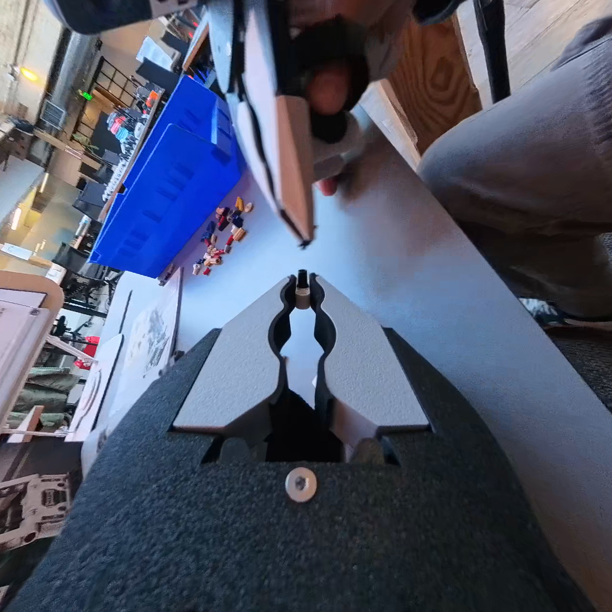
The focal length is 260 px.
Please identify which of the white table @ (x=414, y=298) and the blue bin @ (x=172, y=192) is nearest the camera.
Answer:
The white table.
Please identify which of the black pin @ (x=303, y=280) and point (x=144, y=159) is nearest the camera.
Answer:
The black pin @ (x=303, y=280).
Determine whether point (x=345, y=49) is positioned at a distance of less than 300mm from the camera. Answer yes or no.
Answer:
Yes.
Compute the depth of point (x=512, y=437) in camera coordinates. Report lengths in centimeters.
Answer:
Approx. 9.5cm.
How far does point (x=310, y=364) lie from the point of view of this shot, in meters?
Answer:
Approx. 0.171m.
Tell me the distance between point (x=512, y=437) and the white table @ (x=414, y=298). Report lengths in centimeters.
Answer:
Approx. 7.1cm.
